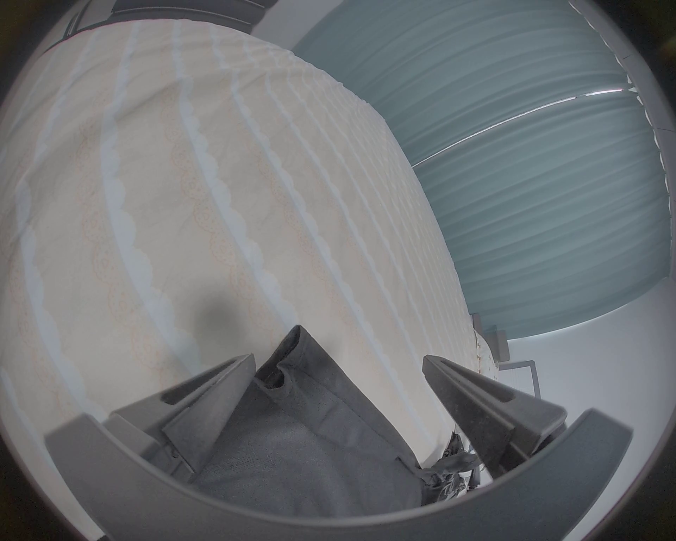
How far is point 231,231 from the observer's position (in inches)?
5.10

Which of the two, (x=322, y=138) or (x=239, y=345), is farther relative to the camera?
(x=322, y=138)

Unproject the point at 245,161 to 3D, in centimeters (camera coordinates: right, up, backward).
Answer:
(-9.0, 10.7, -15.1)

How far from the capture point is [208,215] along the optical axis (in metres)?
0.118

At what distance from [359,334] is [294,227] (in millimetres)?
139

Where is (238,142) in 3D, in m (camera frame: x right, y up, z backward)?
(-0.100, 0.130, -0.149)

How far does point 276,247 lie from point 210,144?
117 millimetres

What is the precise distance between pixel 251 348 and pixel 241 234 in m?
0.088

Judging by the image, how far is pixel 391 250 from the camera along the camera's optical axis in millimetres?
334

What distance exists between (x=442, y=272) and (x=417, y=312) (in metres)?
0.387

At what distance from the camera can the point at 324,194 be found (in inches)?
9.04

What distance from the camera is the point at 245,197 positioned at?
14.4 centimetres

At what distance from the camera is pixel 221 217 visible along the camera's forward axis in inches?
4.95

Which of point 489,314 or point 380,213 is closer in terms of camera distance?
point 380,213

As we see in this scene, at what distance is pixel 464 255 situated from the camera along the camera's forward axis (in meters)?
1.219

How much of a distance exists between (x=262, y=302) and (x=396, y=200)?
0.437 metres

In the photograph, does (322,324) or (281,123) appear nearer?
(322,324)

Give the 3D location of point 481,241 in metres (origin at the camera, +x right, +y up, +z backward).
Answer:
(1.043, 0.213, -1.110)

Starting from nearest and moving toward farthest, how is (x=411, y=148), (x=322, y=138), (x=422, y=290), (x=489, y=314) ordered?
(x=322, y=138) → (x=422, y=290) → (x=411, y=148) → (x=489, y=314)

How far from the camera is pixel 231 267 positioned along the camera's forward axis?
124 mm

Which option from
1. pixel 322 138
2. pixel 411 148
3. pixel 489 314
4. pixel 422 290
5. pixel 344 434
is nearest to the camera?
pixel 344 434

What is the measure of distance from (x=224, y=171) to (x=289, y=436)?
0.737ft

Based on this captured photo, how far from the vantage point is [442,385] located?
0.239 ft
